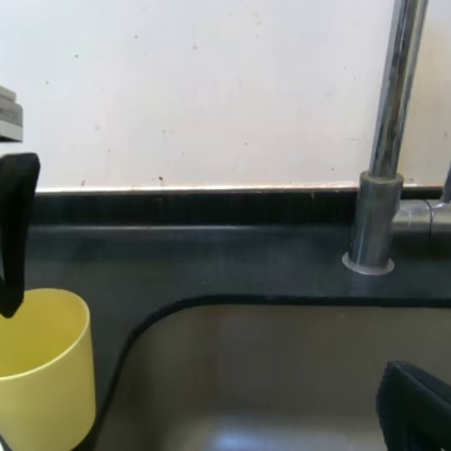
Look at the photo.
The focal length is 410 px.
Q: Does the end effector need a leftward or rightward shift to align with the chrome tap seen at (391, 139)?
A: right
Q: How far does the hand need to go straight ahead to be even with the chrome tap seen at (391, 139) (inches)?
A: 10.7
